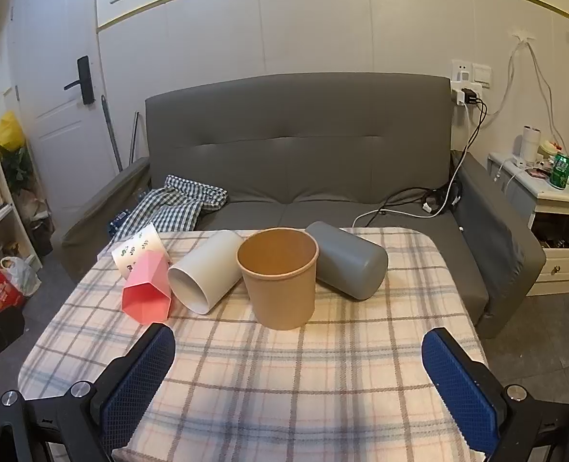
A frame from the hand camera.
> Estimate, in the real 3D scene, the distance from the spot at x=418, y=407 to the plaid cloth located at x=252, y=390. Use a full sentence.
The distance of the spot at x=418, y=407 from the plaid cloth located at x=252, y=390 is about 15.9 centimeters.
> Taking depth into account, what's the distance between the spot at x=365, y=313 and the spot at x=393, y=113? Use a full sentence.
The spot at x=365, y=313 and the spot at x=393, y=113 sit about 77.5 centimeters from each other.
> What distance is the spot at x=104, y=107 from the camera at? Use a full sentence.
The spot at x=104, y=107 has a depth from the camera of 101.7 centimeters.
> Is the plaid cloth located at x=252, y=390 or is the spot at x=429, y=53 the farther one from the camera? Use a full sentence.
Between the plaid cloth located at x=252, y=390 and the spot at x=429, y=53, the greater distance from the camera belongs to the spot at x=429, y=53.
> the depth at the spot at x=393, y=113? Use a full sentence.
The depth at the spot at x=393, y=113 is 87.5 centimeters.
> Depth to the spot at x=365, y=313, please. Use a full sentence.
The depth at the spot at x=365, y=313 is 33.0 centimeters.
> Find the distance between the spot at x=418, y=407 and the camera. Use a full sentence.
The depth at the spot at x=418, y=407 is 21.5 centimeters.
